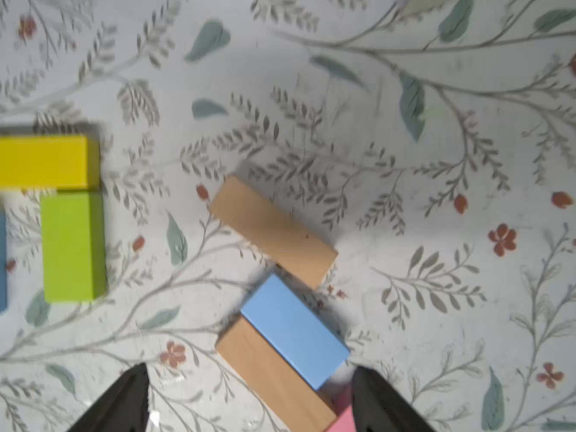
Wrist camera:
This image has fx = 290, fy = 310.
Scanning the image right to left, which of the green block at (72,210) or the blue block at (278,314) would the arm reach last?

the green block

Which has less clearance from the photo's top edge, the blue block at (278,314) or the green block at (72,210)?

the green block

Which side should I shove the green block at (72,210) from, left or right, so it slides out of the frame across the closer side edge?

right

With y measured upward from the image's bottom edge, which of the blue block at (278,314) or the yellow rectangular wooden block at (5,162) comes first when sorting by y descending?

the yellow rectangular wooden block

If I drag the blue block at (278,314) straight away from the yellow rectangular wooden block at (5,162), which way does it move in the image, left or right?

right

